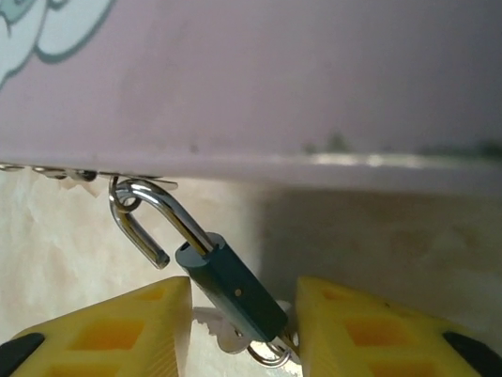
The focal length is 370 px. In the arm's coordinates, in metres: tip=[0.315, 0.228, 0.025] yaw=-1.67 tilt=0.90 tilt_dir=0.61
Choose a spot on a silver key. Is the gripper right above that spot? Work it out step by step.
Silver key: at (223, 332)
Spot straight below the gripper: (244, 295)
Offset right in the image ≈ -0.019 m
Offset up in the image ≈ -0.015 m
Image right, in the arm's axes = (cos(yaw), sin(yaw)) = (cos(-1.67), sin(-1.67)) = (-0.099, -0.995)
Image up, in the arm's axes = (-sin(yaw), cos(yaw)) = (0.995, -0.099)
Move = offset right × image right + offset up × image up = -0.019 × (-0.099, -0.995) + (-0.015) × (0.995, -0.099) = (-0.013, 0.020) m
Goal = tip + move = (0.315, 0.228) + (-0.013, 0.020) = (0.302, 0.248) m
Distance to move = √((-0.013)² + 0.020²) = 0.024 m
Lined up (within 0.02 m)? 0.024 ≥ 0.02, so no
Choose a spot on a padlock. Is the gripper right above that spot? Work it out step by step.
Padlock: at (228, 288)
Spot straight below the gripper: (244, 295)
Offset right in the image ≈ 0.007 m (as if seen from straight overhead; perspective puts the point's pixel left of the landing spot)
Offset up in the image ≈ 0.004 m
Image right, in the arm's axes = (cos(yaw), sin(yaw)) = (cos(-1.67), sin(-1.67)) = (-0.099, -0.995)
Image up, in the arm's axes = (-sin(yaw), cos(yaw)) = (0.995, -0.099)
Move = offset right × image right + offset up × image up = 0.007 × (-0.099, -0.995) + 0.004 × (0.995, -0.099) = (0.003, -0.007) m
Goal = tip + move = (0.315, 0.228) + (0.003, -0.007) = (0.318, 0.221) m
Distance to move = √(0.003² + (-0.007)²) = 0.008 m
Lined up (within 0.02 m)? 0.008 < 0.02, so yes
